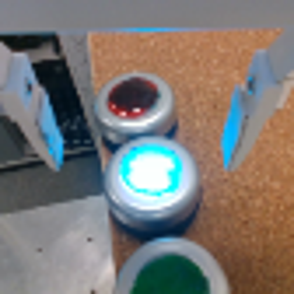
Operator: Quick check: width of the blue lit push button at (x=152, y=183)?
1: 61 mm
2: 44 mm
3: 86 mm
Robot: 1
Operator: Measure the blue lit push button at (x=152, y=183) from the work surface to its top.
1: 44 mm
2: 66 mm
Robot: 1
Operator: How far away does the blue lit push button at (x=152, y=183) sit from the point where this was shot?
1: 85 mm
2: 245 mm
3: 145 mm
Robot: 2
